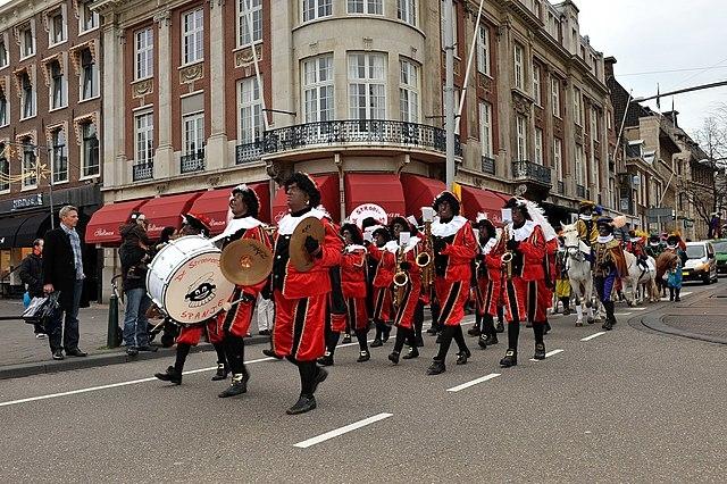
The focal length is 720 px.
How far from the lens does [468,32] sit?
27.5m

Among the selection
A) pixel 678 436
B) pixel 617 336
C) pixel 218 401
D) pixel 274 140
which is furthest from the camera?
pixel 274 140

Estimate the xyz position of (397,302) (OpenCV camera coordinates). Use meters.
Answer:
(0.43, 0.79, 9.25)

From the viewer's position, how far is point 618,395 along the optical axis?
21.6 ft

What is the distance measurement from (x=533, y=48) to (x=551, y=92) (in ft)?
11.7

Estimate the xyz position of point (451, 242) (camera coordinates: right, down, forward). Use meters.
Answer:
(1.02, 0.01, 8.29)

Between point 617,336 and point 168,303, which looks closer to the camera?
point 168,303

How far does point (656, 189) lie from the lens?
201ft

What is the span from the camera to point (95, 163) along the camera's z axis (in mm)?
30172

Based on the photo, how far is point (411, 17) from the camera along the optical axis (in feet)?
78.3

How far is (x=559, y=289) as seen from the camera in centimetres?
1605

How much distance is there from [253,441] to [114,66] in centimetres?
2691

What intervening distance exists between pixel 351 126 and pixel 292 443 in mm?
17614

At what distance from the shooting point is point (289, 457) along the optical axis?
472 centimetres

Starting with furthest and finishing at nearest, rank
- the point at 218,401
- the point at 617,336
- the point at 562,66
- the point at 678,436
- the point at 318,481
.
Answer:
the point at 562,66, the point at 617,336, the point at 218,401, the point at 678,436, the point at 318,481

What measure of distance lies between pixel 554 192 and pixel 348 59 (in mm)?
16810

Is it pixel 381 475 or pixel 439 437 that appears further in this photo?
pixel 439 437

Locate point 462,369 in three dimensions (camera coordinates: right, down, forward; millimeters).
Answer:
(1159, 1490, 8344)

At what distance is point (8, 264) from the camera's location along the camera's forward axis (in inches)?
1358

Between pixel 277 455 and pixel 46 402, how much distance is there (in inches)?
133

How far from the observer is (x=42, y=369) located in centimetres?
916

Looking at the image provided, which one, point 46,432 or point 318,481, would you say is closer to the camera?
point 318,481

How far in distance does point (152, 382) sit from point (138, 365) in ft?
6.03
